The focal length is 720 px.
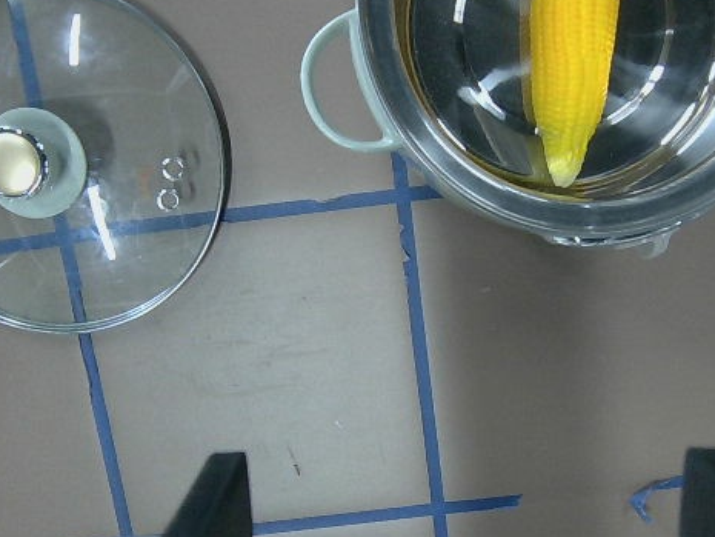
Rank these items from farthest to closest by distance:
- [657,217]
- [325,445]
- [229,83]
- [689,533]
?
[325,445] > [229,83] > [657,217] > [689,533]

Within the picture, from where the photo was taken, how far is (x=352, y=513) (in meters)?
0.545

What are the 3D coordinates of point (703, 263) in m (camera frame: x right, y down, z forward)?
(0.245, -0.004, 0.494)

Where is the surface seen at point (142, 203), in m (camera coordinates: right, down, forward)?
(-0.150, -0.045, 0.518)

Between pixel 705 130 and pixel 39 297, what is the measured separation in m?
0.457

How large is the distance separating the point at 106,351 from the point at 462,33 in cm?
33.4

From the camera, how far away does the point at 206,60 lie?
1.635 ft

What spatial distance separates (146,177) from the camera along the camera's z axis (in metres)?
0.515

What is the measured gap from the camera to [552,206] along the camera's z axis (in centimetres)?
36.7

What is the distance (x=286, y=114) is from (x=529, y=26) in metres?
0.170

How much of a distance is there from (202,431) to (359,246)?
0.183m

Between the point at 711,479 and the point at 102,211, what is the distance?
1.546 ft

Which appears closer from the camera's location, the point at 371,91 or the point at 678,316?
the point at 371,91

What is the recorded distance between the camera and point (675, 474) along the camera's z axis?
0.521 m

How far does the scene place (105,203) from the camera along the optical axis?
0.520 metres

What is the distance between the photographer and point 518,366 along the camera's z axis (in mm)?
517

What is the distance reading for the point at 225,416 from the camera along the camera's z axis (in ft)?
1.770

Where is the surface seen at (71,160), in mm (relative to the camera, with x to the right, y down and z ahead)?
(-183, -69, 479)

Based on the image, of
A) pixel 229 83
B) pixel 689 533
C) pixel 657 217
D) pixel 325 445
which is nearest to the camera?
pixel 689 533

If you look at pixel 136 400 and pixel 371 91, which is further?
pixel 136 400

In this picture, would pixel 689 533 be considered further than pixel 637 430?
No

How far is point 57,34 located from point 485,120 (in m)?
0.292

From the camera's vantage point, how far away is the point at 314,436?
0.537 meters
